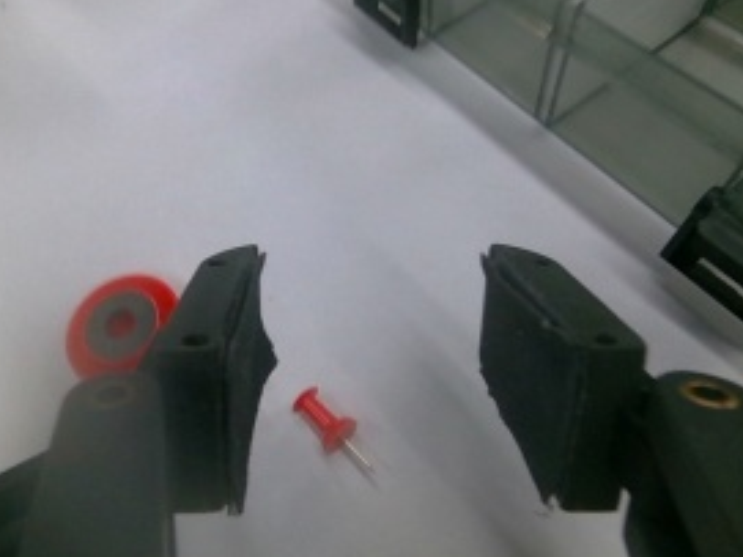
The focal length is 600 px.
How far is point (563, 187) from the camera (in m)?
0.153
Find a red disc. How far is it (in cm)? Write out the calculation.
Position in the image: (124, 311)
Edge pixels: (82, 374), (147, 275)
Span in the image = √((147 − 82)² + (374 − 275)²) = 118 px
Actual span ≈ 2.8 cm
Depth = focal length × actual span / span in the image = 600 × 2.8 / 118 = 14.2 cm
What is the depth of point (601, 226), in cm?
14.6
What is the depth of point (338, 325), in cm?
14.4
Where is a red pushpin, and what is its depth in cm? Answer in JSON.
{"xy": [333, 429], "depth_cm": 13.0}
